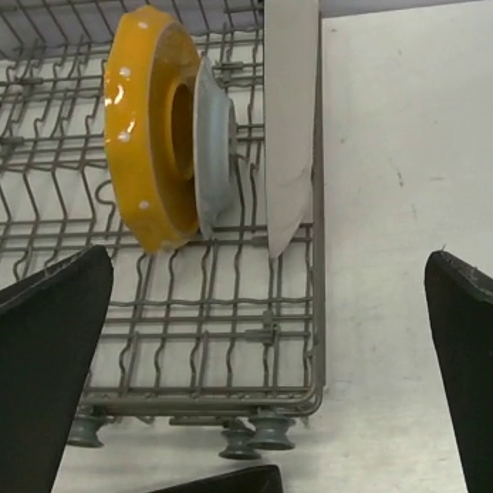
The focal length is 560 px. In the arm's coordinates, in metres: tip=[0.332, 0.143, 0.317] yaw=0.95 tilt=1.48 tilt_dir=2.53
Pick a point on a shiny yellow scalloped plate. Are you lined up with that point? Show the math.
Shiny yellow scalloped plate: at (152, 63)
Where the gripper would land if it went straight down: (345, 459)
Offset right in the picture ≈ -0.105 m
Offset up in the picture ≈ 0.217 m
Picture right, in the arm's axes = (cos(yaw), sin(yaw)) = (cos(0.95), sin(0.95)) = (0.582, 0.813)
Picture up, in the arm's axes = (-sin(yaw), cos(yaw)) = (-0.813, 0.582)
Move = offset right × picture right + offset up × picture up = -0.105 × (0.582, 0.813) + 0.217 × (-0.813, 0.582) = (-0.238, 0.041) m
Target = tip + move = (0.332, 0.143) + (-0.238, 0.041) = (0.094, 0.184) m
Distance to move = √((-0.238)² + 0.041²) = 0.242 m
Lined up (within 0.02 m)? 0.242 ≥ 0.02, so no
